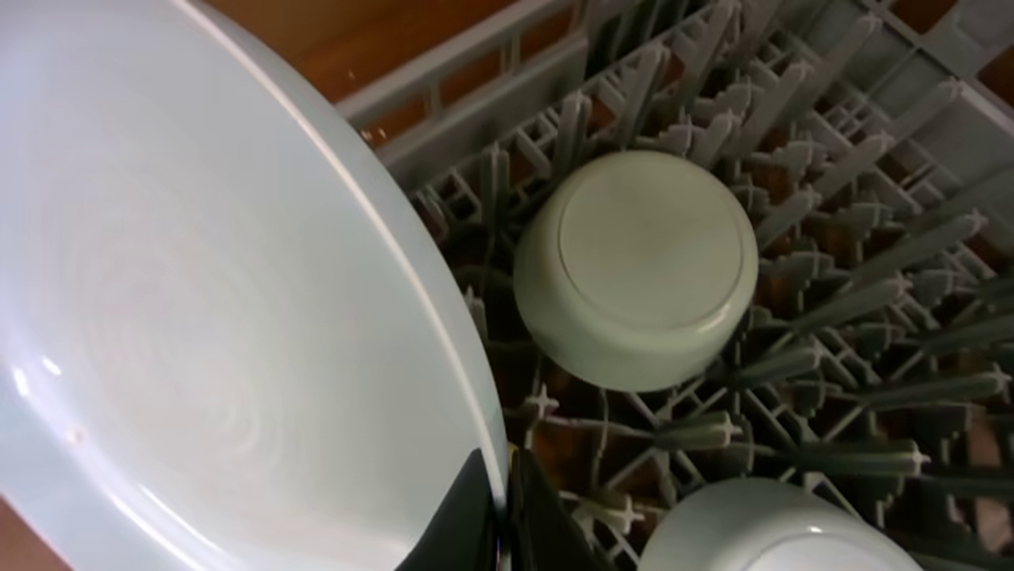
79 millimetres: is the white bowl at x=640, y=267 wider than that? Yes.
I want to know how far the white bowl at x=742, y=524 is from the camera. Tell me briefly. 197 millimetres.
